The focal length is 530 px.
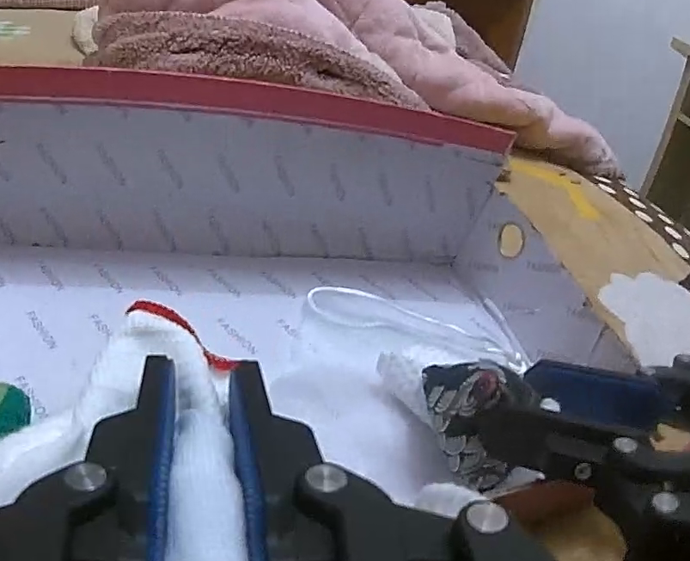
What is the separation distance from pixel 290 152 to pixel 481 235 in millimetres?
122

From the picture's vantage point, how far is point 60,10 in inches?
27.53

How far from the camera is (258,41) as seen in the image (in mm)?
331

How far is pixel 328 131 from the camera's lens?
23.4cm

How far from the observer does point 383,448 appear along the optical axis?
18.8 cm

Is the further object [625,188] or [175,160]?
[625,188]

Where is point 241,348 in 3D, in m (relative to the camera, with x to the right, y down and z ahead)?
(-0.041, 0.028, 0.208)

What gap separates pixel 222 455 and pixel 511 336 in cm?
20.8

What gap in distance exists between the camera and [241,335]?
0.708 ft

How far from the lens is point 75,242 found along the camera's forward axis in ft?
0.737

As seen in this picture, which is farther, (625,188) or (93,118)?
(625,188)

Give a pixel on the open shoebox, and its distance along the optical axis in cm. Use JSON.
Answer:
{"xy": [216, 188], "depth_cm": 23.4}

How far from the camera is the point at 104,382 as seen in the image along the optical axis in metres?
0.111

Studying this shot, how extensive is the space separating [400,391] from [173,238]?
129 millimetres

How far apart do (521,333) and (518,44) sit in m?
1.935

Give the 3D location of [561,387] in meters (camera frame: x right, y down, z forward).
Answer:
(0.080, 0.038, 0.178)

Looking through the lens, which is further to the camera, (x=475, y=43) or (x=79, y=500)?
(x=475, y=43)

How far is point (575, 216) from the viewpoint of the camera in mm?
472
